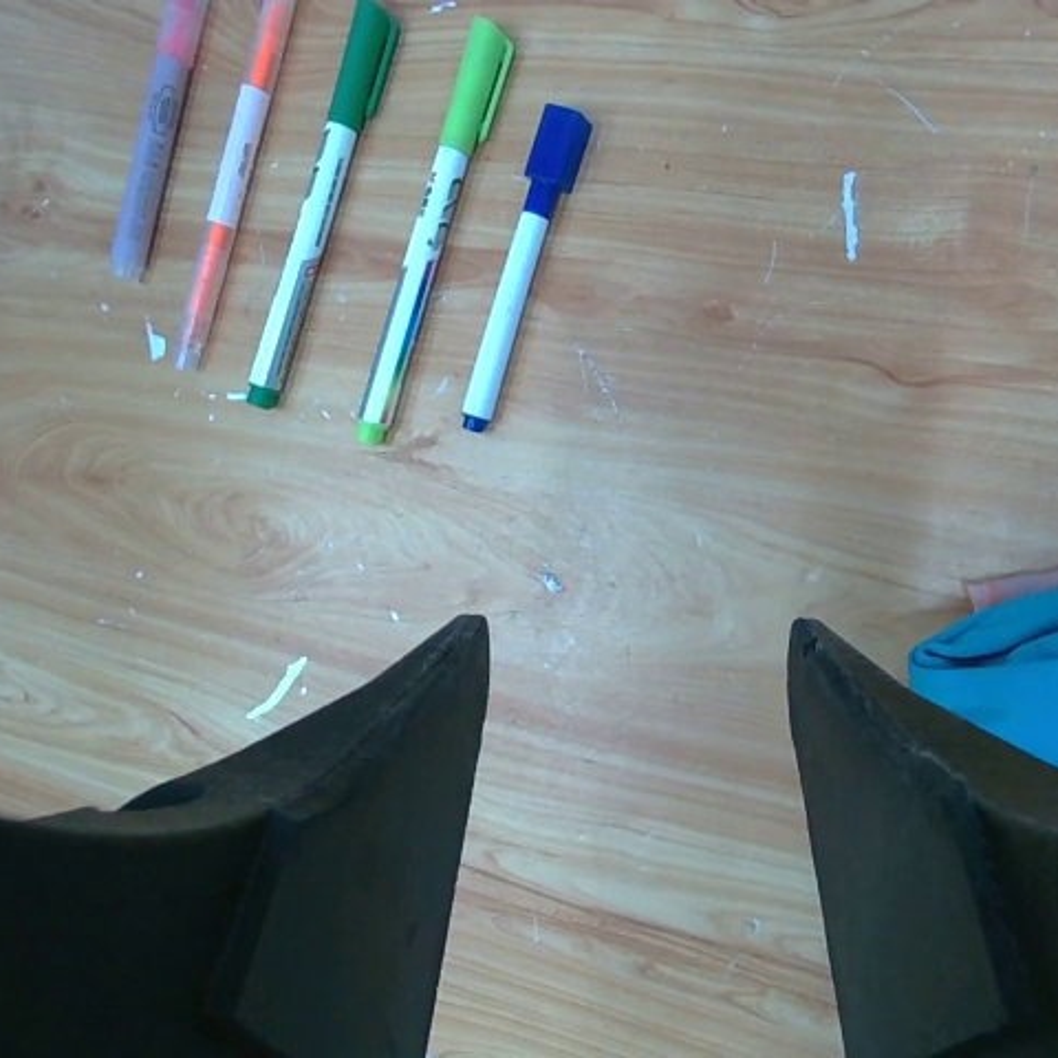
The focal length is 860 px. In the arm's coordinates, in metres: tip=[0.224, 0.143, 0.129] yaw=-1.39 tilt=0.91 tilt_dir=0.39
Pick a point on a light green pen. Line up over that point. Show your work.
Light green pen: pixel (486, 65)
Going straight down, the gripper lands at: (719, 593)
Gap right in the picture ≈ -0.073 m
Gap up in the picture ≈ 0.168 m
Picture right, in the arm's axes = (cos(yaw), sin(yaw)) = (cos(-1.39), sin(-1.39)) = (0.180, -0.984)
Picture up, in the arm's axes = (-sin(yaw), cos(yaw)) = (0.984, 0.180)
Move = gap right × picture right + gap up × picture up = -0.073 × (0.180, -0.984) + 0.168 × (0.984, 0.180) = (0.152, 0.102) m
Target = tip + move = (0.224, 0.143) + (0.152, 0.102) = (0.376, 0.245) m
Distance to move = √(0.152² + 0.102²) = 0.183 m
Lined up before moving (within 0.02 m)? 0.183 ≥ 0.02, so no
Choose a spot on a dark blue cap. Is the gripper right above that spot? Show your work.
Dark blue cap: pixel (565, 131)
Going straight down, the gripper lands at: (719, 593)
Gap right in the picture ≈ -0.045 m
Gap up in the picture ≈ 0.142 m
Picture right, in the arm's axes = (cos(yaw), sin(yaw)) = (cos(-1.39), sin(-1.39)) = (0.180, -0.984)
Picture up, in the arm's axes = (-sin(yaw), cos(yaw)) = (0.984, 0.180)
Move = gap right × picture right + gap up × picture up = -0.045 × (0.180, -0.984) + 0.142 × (0.984, 0.180) = (0.132, 0.070) m
Target = tip + move = (0.224, 0.143) + (0.132, 0.070) = (0.356, 0.213) m
Distance to move = √(0.132² + 0.070²) = 0.149 m
Lined up (within 0.02 m)? 0.149 ≥ 0.02, so no
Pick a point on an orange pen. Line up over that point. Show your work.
Orange pen: pixel (256, 93)
Going straight down, the gripper lands at: (719, 593)
Gap right in the picture ≈ -0.160 m
Gap up in the picture ≈ 0.172 m
Picture right, in the arm's axes = (cos(yaw), sin(yaw)) = (cos(-1.39), sin(-1.39)) = (0.180, -0.984)
Picture up, in the arm's axes = (-sin(yaw), cos(yaw)) = (0.984, 0.180)
Move = gap right × picture right + gap up × picture up = -0.160 × (0.180, -0.984) + 0.172 × (0.984, 0.180) = (0.140, 0.188) m
Target = tip + move = (0.224, 0.143) + (0.140, 0.188) = (0.364, 0.331) m
Distance to move = √(0.140² + 0.188²) = 0.234 m
Lined up before moving (within 0.02 m)? 0.234 ≥ 0.02, so no
